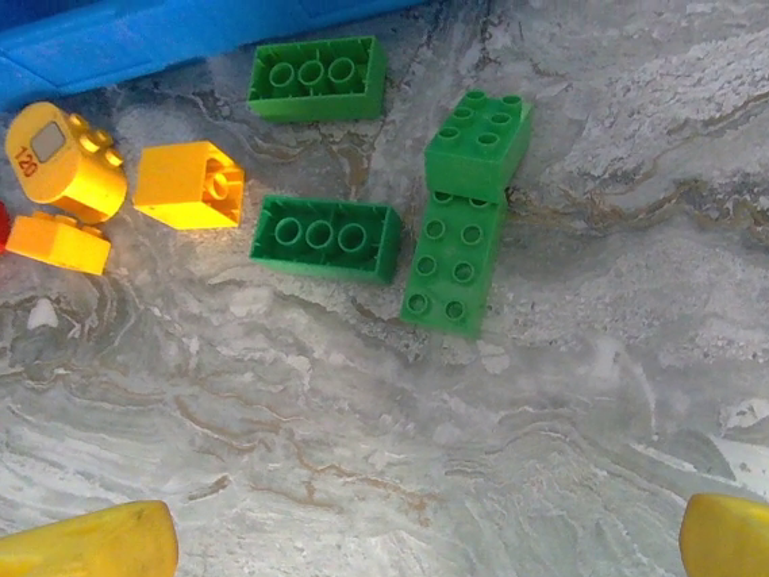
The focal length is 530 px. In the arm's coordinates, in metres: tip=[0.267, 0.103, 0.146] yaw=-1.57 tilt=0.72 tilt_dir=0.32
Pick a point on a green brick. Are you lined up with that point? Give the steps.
Green brick: at (458, 239)
Spot straight below the gripper: (514, 481)
Error right in the image ≈ -0.014 m
Error up in the image ≈ 0.099 m
Image right, in the arm's axes = (cos(yaw), sin(yaw)) = (cos(-1.57), sin(-1.57)) = (0.001, -1.000)
Image up, in the arm's axes = (-sin(yaw), cos(yaw)) = (1.000, 0.001)
Move = error right * image right + error up * image up = -0.014 * (0.001, -1.000) + 0.099 * (1.000, 0.001) = (0.099, 0.014) m
Target = tip + move = (0.267, 0.103) + (0.099, 0.014) = (0.366, 0.117) m
Distance to move = sqrt(0.099^2 + 0.014^2) = 0.100 m
Lined up (within 0.02 m)? 0.100 >= 0.02, so no
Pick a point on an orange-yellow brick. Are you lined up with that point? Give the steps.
Orange-yellow brick: at (188, 185)
Spot straight below the gripper: (514, 481)
Error right in the image ≈ -0.140 m
Error up in the image ≈ 0.137 m
Image right, in the arm's axes = (cos(yaw), sin(yaw)) = (cos(-1.57), sin(-1.57)) = (0.001, -1.000)
Image up, in the arm's axes = (-sin(yaw), cos(yaw)) = (1.000, 0.001)
Move = error right * image right + error up * image up = -0.140 * (0.001, -1.000) + 0.137 * (1.000, 0.001) = (0.137, 0.140) m
Target = tip + move = (0.267, 0.103) + (0.137, 0.140) = (0.404, 0.243) m
Distance to move = sqrt(0.137^2 + 0.140^2) = 0.196 m
Lined up (within 0.02 m)? 0.196 >= 0.02, so no
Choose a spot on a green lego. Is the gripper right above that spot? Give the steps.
Green lego: at (318, 80)
Spot straight below the gripper: (514, 481)
Error right in the image ≈ -0.078 m
Error up in the image ≈ 0.186 m
Image right, in the arm's axes = (cos(yaw), sin(yaw)) = (cos(-1.57), sin(-1.57)) = (0.001, -1.000)
Image up, in the arm's axes = (-sin(yaw), cos(yaw)) = (1.000, 0.001)
Move = error right * image right + error up * image up = -0.078 * (0.001, -1.000) + 0.186 * (1.000, 0.001) = (0.186, 0.078) m
Target = tip + move = (0.267, 0.103) + (0.186, 0.078) = (0.453, 0.181) m
Distance to move = sqrt(0.186^2 + 0.078^2) = 0.202 m
Lined up (within 0.02 m)? 0.202 >= 0.02, so no
